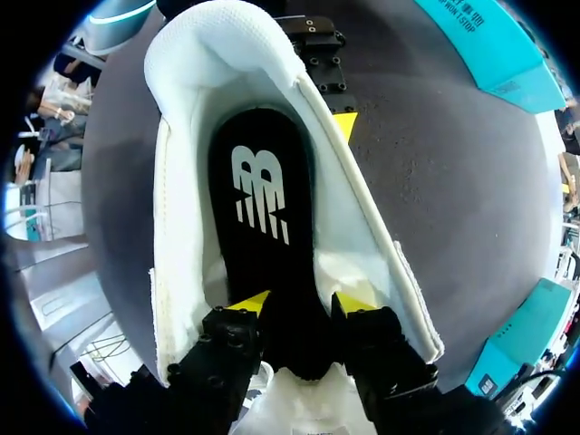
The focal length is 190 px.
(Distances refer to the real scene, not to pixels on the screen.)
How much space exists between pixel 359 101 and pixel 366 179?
0.236 feet

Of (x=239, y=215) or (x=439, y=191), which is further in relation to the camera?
(x=439, y=191)

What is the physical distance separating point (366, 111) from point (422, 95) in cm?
7.4

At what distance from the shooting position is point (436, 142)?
13.9 cm

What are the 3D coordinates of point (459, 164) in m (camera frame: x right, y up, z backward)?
(0.162, 0.060, -0.141)

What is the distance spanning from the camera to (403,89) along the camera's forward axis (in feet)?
0.435

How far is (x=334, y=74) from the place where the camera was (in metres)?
0.088

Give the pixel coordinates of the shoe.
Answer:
(181, 227)

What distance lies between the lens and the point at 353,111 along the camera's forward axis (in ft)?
0.301

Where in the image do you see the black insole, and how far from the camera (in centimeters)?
(258, 199), 10.6 centimeters

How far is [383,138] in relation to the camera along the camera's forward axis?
0.461ft

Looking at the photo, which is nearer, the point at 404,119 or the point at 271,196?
the point at 271,196

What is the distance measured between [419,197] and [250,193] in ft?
0.457

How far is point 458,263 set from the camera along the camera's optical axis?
15.3cm

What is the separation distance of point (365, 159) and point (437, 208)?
3.33 inches

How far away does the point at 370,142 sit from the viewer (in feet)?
0.464

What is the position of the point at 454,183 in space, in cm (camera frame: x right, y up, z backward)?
(15.1, 3.9, -14.3)

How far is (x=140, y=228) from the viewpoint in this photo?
0.154m

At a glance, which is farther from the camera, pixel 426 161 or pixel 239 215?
pixel 426 161
